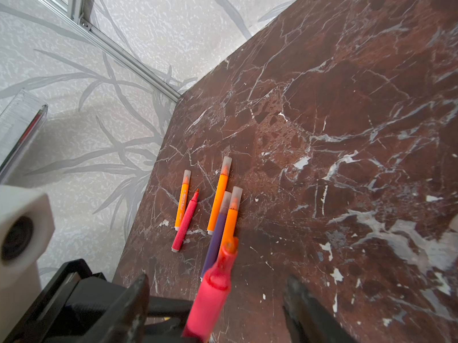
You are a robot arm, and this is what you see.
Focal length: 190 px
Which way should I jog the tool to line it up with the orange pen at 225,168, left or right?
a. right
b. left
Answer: a.
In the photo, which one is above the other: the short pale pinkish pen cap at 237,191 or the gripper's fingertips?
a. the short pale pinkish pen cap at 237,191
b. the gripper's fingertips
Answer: a.
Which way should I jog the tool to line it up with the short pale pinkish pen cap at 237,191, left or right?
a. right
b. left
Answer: a.
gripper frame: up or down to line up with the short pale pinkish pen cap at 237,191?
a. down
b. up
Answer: a.
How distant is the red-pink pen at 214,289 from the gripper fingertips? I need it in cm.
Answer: 0.4cm
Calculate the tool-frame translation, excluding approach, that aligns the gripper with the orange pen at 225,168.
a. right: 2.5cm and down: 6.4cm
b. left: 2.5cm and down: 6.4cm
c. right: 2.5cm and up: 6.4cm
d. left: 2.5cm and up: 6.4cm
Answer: a.
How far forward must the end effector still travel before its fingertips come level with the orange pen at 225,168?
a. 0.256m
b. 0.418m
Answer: a.
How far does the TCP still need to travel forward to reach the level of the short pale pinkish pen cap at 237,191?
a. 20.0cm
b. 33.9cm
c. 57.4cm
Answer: a.
